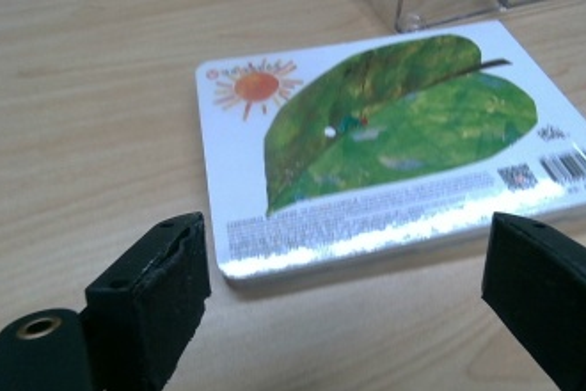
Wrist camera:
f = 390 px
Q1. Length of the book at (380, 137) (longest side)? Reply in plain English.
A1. 0.182 metres end to end.

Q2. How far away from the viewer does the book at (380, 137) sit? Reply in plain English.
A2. About 0.180 metres.

